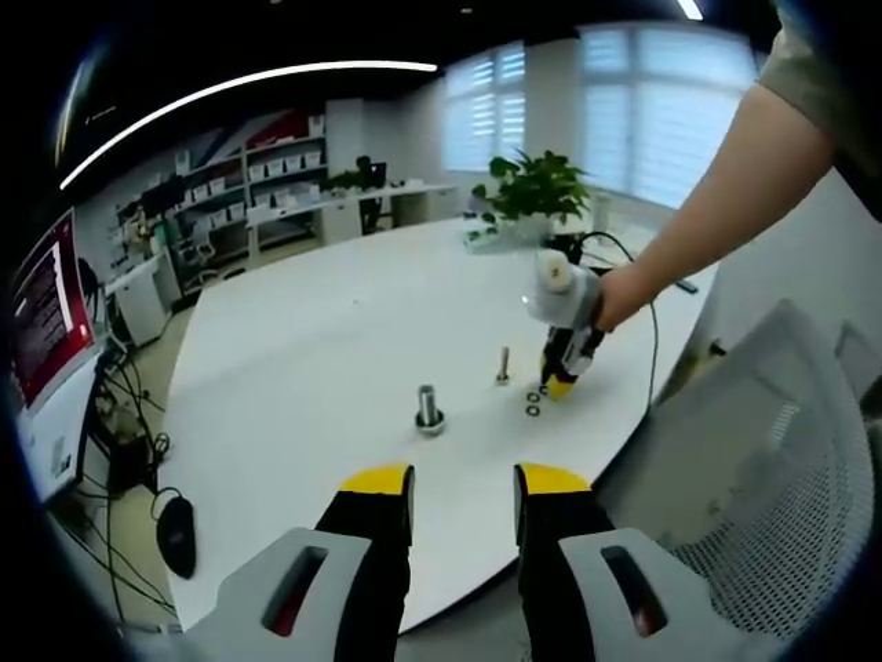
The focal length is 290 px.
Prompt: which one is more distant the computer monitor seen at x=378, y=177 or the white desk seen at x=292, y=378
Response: computer monitor

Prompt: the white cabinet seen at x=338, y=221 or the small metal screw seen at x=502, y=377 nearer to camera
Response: small metal screw

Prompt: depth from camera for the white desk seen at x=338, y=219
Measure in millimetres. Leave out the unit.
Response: 2666

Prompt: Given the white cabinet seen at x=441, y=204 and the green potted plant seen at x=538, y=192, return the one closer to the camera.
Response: green potted plant

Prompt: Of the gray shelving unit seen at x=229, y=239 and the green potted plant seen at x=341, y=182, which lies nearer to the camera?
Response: green potted plant

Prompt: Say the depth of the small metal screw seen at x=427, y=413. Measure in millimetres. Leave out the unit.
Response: 332

